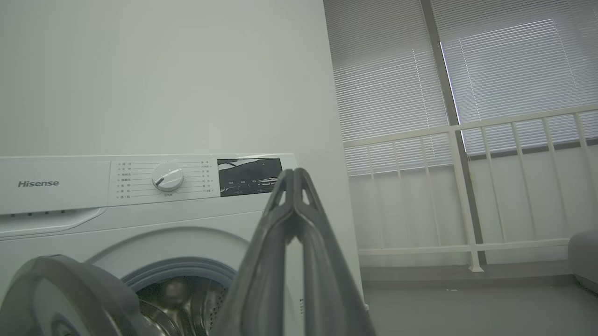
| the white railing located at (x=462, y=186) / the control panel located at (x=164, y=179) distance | 6 feet |
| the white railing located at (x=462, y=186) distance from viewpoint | 5 feet |
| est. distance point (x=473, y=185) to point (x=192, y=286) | 6 feet |
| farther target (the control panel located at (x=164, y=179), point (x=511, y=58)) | point (x=511, y=58) |
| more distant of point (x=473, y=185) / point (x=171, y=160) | point (x=473, y=185) |
